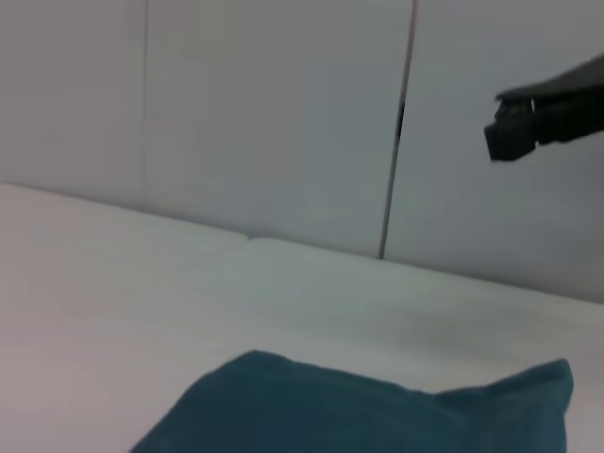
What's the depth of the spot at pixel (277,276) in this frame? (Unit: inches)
Estimated at 25.2 in.
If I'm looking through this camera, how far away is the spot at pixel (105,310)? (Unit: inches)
Its depth is about 19.9 in.
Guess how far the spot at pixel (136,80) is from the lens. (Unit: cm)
84.9 cm, roughly.
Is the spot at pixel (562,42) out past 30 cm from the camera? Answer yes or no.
Yes
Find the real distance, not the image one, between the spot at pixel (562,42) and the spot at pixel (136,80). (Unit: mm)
About 567 mm, straight-line.
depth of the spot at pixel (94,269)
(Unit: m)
Roughly 0.609 m from the viewpoint.
